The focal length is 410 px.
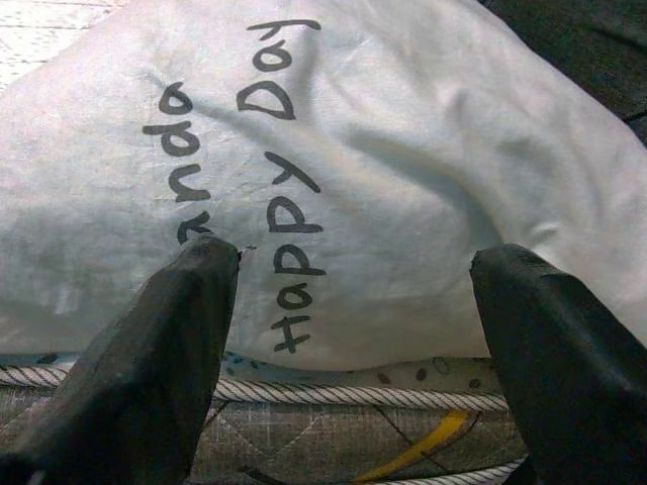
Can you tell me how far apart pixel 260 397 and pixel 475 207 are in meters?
0.138

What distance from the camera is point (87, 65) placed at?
0.186m

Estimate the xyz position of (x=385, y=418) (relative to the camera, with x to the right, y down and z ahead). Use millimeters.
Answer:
(33, 99, 224)

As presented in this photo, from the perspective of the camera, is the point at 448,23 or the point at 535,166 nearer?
the point at 535,166

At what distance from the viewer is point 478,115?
166mm

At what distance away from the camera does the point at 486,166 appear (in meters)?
0.164

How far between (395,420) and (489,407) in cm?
5.4

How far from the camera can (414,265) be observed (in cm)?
17.3

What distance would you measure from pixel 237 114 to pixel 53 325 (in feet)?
0.413

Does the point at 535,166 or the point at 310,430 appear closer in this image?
the point at 535,166

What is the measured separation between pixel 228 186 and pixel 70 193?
0.063m

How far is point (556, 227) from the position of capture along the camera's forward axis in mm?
167

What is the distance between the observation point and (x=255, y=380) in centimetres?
20.8

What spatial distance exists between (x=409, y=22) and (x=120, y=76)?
13.7 cm

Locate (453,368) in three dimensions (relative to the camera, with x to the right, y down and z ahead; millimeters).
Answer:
(73, 74, 235)

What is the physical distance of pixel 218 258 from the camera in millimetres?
92

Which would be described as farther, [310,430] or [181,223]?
[310,430]

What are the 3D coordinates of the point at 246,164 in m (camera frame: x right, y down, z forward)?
(-0.031, -0.029, 0.161)

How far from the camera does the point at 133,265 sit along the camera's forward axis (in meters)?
0.167

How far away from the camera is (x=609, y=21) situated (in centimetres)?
26.8

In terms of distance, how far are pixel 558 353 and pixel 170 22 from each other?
0.681 feet
